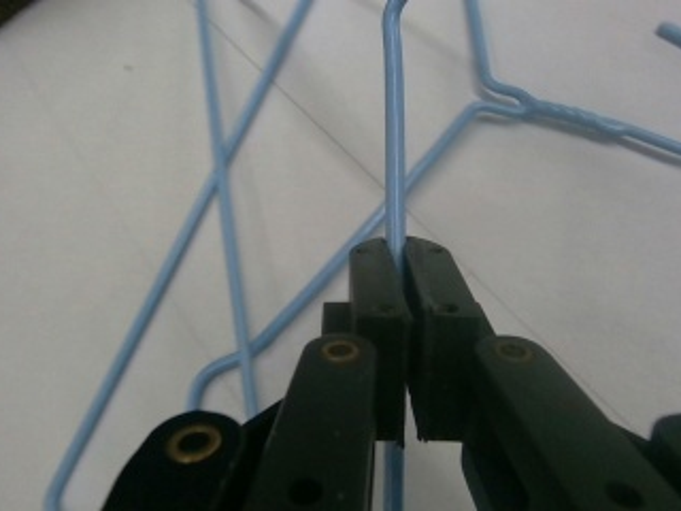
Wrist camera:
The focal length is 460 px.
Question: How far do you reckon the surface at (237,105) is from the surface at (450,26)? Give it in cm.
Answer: Looks like 10.2 cm.

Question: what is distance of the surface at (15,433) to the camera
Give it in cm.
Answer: 17.8 cm from the camera.

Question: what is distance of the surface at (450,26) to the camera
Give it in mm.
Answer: That's 202 mm.

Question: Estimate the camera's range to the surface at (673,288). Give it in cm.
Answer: The surface at (673,288) sits about 14.6 cm away.

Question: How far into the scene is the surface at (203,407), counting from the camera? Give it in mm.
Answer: Roughly 166 mm.

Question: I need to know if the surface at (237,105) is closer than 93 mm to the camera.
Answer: no

